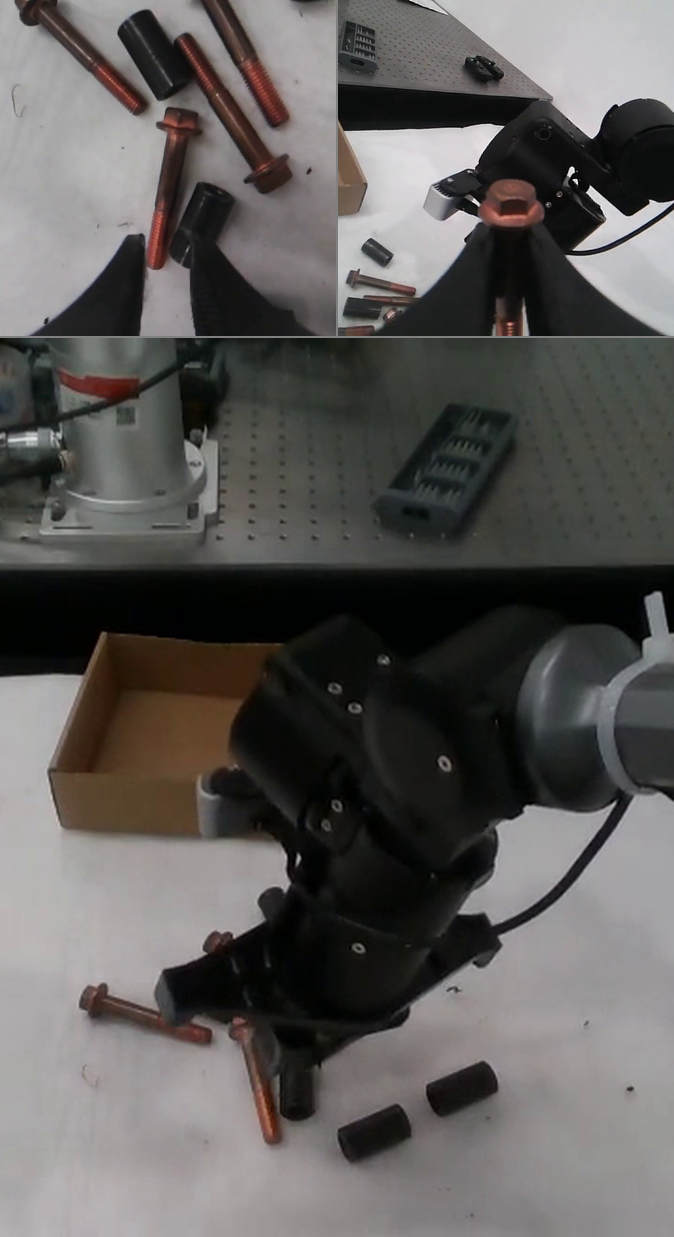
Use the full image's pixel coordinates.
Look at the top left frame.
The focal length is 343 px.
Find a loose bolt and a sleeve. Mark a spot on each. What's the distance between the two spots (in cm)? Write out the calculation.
Loose bolt: pixel (170, 183), depth ≈ 15.2 cm
Sleeve: pixel (204, 216), depth ≈ 14.7 cm
Gap in the image plane ≈ 2.0 cm
Depth gap = 15.2 - 14.7 = 0.5 cm
Straight-line distance = √(gap in the image plane² + depth gap²) = √(2.0² + 0.5²) = 2.1 cm
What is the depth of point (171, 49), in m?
0.146
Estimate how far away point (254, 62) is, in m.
0.140
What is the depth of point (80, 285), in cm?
18.4
